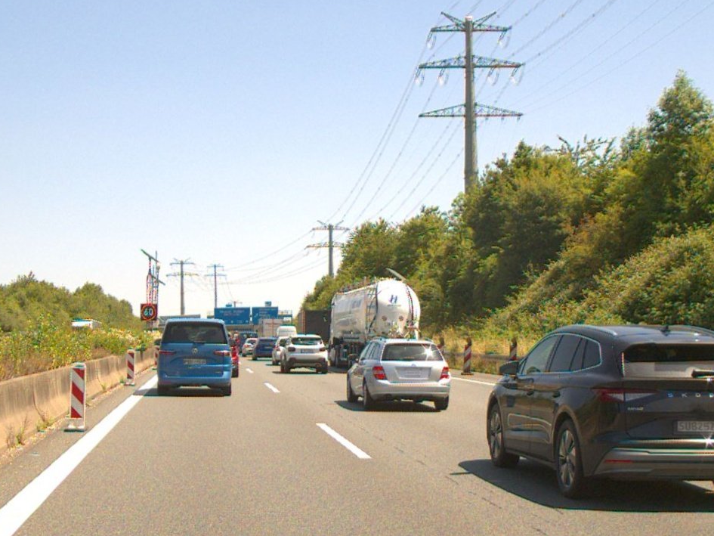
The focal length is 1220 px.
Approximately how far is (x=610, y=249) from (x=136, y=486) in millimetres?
53259

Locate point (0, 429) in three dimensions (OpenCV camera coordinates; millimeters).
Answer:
(-4621, 1987, 15464)

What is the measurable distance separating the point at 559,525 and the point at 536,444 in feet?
9.98

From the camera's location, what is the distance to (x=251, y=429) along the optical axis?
19.5 m

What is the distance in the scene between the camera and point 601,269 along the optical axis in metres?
59.4

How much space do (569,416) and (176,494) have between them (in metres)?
3.82

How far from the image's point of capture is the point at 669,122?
61.5 meters

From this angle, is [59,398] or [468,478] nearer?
[468,478]

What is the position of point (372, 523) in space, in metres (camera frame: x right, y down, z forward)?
(0.12, 1.98, 9.89)

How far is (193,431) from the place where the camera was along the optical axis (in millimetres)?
19031

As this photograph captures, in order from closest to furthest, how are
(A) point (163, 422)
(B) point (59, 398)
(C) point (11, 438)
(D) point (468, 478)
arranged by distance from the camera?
(D) point (468, 478)
(C) point (11, 438)
(A) point (163, 422)
(B) point (59, 398)

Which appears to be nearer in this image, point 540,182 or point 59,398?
point 59,398

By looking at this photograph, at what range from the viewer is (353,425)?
66.9ft

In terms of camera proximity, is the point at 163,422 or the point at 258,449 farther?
the point at 163,422

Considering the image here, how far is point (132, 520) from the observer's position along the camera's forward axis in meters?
9.84

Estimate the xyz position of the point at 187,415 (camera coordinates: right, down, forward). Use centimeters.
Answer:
(-317, 263, 2258)

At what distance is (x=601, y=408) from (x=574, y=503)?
0.86 metres

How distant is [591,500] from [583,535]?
7.24 ft

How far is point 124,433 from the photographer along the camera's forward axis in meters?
18.3

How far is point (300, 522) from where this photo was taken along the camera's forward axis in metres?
9.87

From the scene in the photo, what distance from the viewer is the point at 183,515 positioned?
1010cm

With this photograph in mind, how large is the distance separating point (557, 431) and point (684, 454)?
1.83m

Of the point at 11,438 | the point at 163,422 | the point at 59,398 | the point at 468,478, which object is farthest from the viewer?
the point at 59,398
